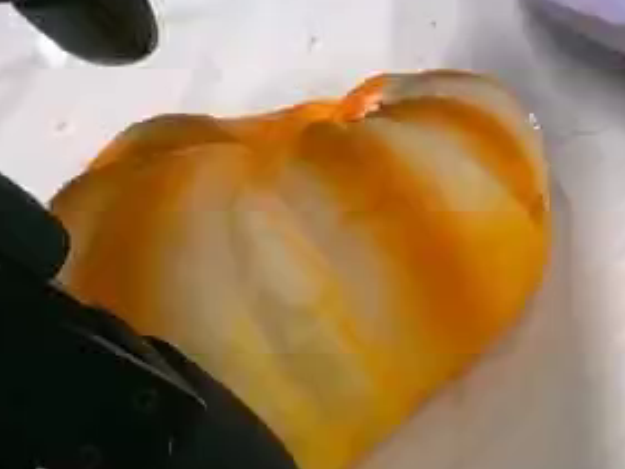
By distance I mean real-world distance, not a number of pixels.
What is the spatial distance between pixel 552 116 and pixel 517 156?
0.168 ft

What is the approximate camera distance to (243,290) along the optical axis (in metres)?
0.128

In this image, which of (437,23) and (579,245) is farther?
(437,23)

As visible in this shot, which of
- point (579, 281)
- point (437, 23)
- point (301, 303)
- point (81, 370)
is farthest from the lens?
point (437, 23)

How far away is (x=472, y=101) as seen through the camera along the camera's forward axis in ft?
0.495

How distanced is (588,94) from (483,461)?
0.088 meters

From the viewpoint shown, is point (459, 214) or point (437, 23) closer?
point (459, 214)

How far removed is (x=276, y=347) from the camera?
0.422 ft

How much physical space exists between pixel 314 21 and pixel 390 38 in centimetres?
3.2

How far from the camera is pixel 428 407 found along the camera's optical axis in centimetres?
15.7

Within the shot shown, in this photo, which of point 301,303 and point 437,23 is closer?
point 301,303

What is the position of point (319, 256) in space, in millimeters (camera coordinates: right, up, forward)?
(1, -3, 132)

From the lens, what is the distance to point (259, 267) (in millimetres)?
129

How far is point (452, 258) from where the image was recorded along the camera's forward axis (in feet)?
0.458

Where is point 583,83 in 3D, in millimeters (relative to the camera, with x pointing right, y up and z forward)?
(60, 34, 197)

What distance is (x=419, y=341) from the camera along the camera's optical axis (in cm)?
13.8

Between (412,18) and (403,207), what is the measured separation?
4.67 inches

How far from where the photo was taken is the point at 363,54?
239 mm

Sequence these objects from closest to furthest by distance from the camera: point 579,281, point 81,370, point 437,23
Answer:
1. point 81,370
2. point 579,281
3. point 437,23

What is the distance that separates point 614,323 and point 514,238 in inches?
0.99

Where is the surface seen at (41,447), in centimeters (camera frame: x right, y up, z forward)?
(-2.9, -2.3, 9.5)

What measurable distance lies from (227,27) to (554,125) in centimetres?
12.8

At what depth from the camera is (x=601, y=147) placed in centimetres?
18.2
